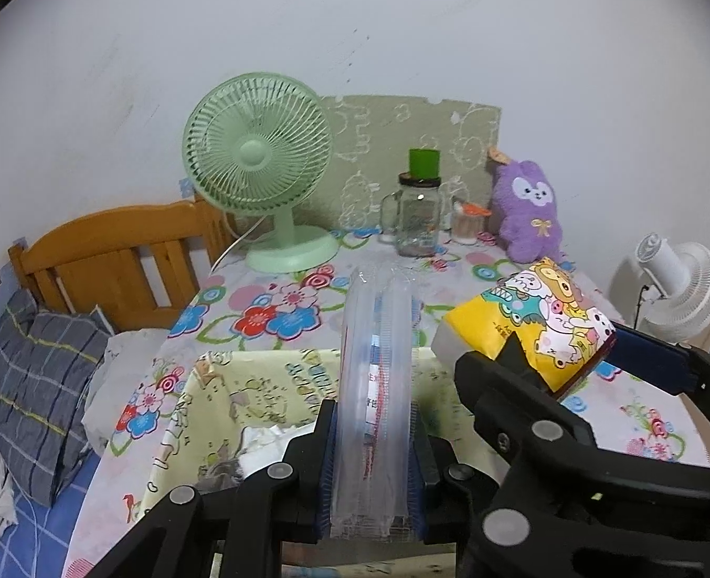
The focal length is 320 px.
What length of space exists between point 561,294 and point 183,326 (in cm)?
45.6

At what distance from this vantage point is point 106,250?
67.1cm

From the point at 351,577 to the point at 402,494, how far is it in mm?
70

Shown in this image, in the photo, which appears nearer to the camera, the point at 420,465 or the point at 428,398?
the point at 420,465

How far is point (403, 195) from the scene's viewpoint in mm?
521

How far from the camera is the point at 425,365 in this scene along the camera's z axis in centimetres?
22.4

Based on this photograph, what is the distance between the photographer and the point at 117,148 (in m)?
0.565

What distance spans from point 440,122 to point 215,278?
51.5 centimetres

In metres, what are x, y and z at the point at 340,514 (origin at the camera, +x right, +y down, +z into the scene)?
(-0.005, 0.064, 0.076)

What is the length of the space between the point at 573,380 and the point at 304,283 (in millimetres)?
440

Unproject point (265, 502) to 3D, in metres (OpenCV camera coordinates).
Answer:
(-0.020, 0.046, 0.058)

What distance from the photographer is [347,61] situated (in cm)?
50.7

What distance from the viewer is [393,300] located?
4.80 inches

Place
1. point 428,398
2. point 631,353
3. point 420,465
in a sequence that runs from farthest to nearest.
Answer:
1. point 428,398
2. point 631,353
3. point 420,465

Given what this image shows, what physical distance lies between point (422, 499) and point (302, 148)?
426 millimetres

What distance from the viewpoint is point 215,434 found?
0.702 ft

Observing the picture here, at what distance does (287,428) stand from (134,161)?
713 millimetres

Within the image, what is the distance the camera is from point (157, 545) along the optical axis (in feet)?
0.138

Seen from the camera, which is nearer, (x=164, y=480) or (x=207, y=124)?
(x=164, y=480)

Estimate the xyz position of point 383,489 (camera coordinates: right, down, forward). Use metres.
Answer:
(0.008, 0.057, 0.079)

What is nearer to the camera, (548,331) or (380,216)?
(548,331)

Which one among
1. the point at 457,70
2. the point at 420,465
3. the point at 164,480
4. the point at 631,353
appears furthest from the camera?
the point at 457,70

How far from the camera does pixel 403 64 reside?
1.660ft
